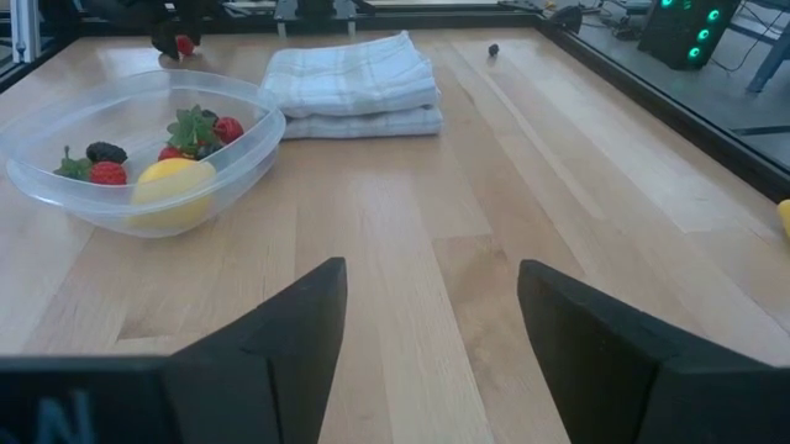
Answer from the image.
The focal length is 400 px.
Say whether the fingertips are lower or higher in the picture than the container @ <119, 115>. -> lower
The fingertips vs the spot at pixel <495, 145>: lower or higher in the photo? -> lower
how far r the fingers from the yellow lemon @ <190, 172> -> approx. 20.4 centimeters
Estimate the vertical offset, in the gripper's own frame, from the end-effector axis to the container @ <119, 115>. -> up: 1.9 centimeters
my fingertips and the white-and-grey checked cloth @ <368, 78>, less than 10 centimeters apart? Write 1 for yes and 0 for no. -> 0
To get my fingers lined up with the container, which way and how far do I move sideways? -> left: 25.2 centimeters
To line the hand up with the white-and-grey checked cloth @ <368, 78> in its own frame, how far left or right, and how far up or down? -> left: 3.5 centimeters and up: 4.8 centimeters
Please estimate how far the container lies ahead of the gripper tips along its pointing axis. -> approx. 26.3 centimeters
